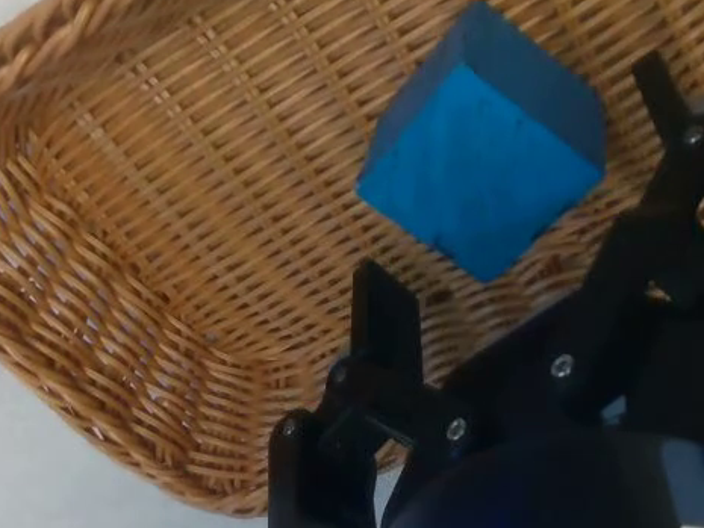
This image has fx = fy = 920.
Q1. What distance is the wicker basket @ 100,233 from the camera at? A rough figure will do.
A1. I'd say 35 centimeters.

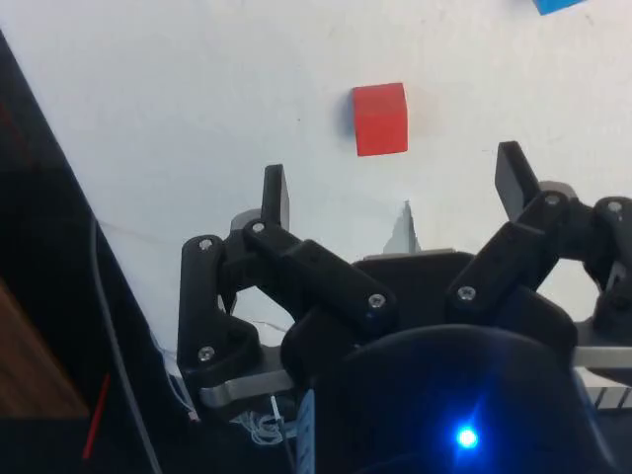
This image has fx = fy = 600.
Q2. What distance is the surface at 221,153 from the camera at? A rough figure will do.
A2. I'd say 65 centimeters.

